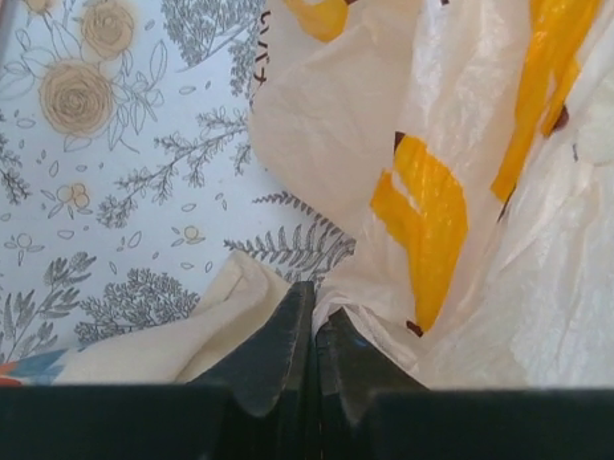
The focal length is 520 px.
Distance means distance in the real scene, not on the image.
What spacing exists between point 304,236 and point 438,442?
25.8 centimetres

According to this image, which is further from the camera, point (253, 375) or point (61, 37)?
point (61, 37)

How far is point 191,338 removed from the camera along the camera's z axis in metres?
0.218

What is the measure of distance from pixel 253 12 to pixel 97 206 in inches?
5.26

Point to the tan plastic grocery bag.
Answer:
[568,218]

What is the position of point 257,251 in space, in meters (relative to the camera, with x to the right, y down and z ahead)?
(-0.027, 0.012, 0.291)

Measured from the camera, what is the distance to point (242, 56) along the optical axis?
0.272 metres

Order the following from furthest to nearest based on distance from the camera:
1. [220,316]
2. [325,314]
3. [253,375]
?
[220,316] > [325,314] > [253,375]

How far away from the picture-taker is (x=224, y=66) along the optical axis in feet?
0.897

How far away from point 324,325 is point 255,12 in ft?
0.683

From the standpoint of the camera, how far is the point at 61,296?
0.298 meters

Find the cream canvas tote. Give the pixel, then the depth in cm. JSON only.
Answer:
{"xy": [204, 324], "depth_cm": 23.1}

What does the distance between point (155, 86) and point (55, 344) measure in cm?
15.9

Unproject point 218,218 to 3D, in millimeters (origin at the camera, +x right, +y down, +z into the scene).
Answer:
(-49, -7, 288)

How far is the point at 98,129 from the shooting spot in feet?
0.920

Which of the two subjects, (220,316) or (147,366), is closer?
(147,366)

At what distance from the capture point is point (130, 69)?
0.900 ft

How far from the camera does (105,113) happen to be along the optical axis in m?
0.279

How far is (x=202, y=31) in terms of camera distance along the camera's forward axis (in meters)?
0.270
